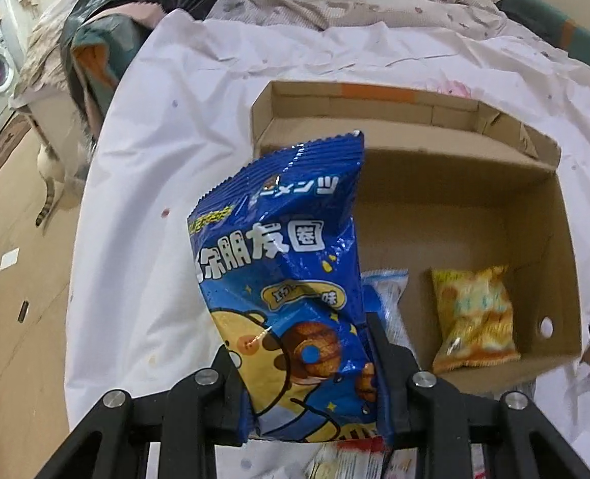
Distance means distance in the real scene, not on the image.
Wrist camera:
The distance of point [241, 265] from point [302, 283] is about 16 mm.
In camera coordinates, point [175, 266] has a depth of 319 mm.
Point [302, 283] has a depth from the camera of 76 mm.
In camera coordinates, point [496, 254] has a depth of 298 mm.
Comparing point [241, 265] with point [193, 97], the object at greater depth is point [193, 97].
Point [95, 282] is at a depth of 292 mm.
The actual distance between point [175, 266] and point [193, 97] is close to 259 mm.
